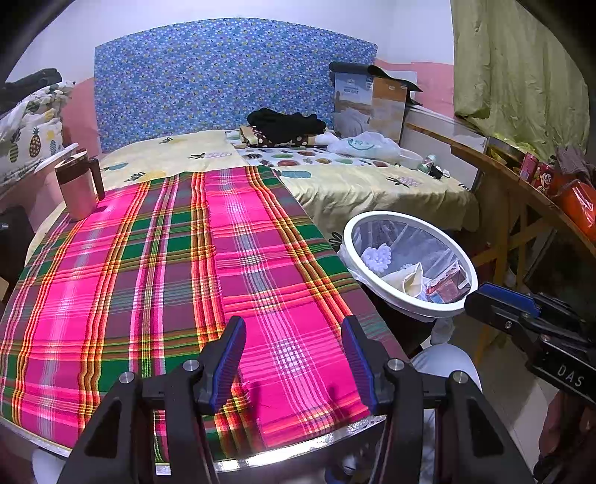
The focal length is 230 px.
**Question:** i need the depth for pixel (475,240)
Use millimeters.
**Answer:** 943 millimeters, roughly.

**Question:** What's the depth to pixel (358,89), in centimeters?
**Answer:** Roughly 103.0 centimeters.

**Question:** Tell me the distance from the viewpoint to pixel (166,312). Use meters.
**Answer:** 0.209 meters.

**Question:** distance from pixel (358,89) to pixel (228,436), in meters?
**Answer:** About 1.509 meters, straight-line.

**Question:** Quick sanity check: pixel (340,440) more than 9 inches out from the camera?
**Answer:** No

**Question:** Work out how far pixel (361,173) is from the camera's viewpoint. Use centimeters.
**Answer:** I'd say 84.5 centimeters.

